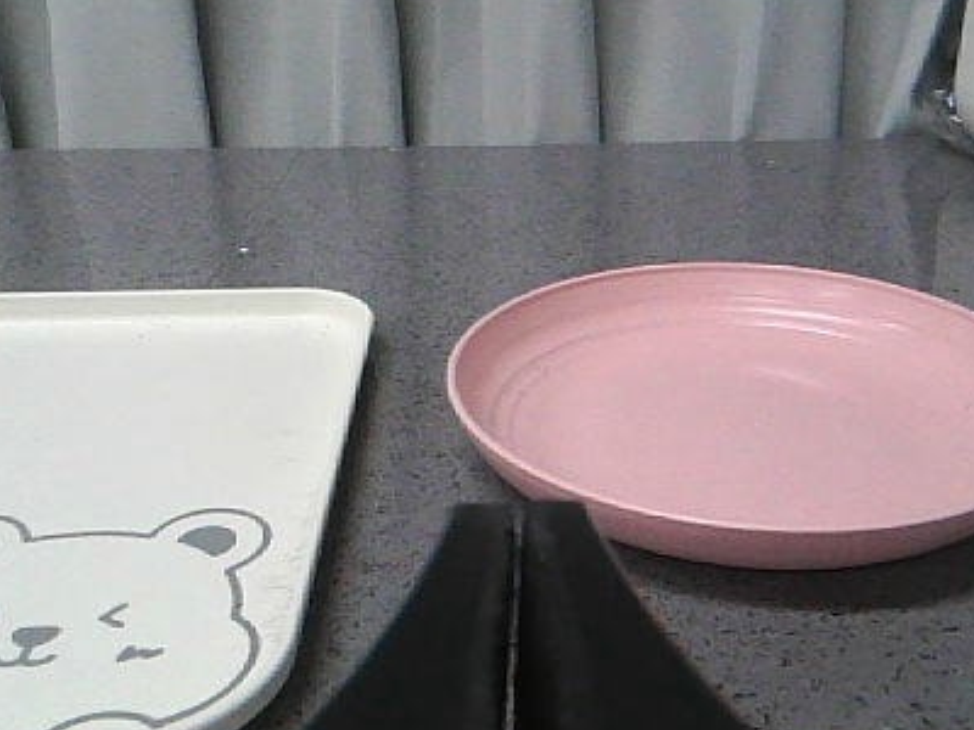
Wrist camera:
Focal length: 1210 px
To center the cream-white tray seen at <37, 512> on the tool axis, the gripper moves 144 mm to the left and 123 mm down.
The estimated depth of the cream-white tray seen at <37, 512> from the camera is 369 mm.
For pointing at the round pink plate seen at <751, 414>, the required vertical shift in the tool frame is down.
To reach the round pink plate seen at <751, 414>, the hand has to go right.
